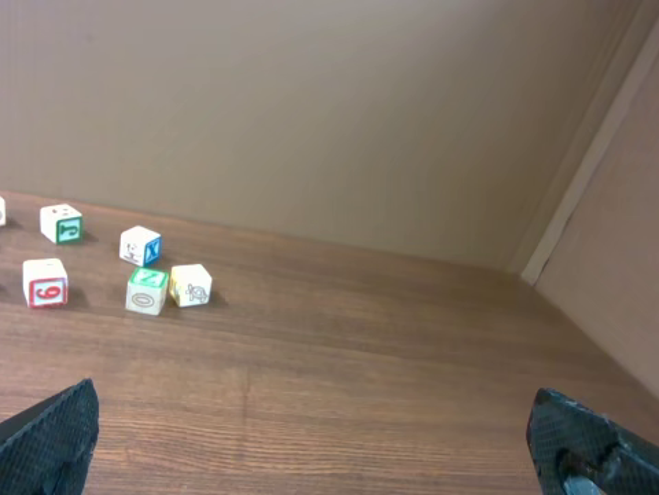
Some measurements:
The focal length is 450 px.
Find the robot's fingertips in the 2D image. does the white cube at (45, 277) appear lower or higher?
higher

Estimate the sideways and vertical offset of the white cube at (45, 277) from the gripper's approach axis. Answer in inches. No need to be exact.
left by 9 / down by 4

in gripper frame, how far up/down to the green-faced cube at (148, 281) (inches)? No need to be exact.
down by 5

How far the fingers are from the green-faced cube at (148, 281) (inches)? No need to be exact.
13

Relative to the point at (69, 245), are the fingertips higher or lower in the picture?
lower

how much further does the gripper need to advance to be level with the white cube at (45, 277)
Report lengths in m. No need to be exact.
0.26

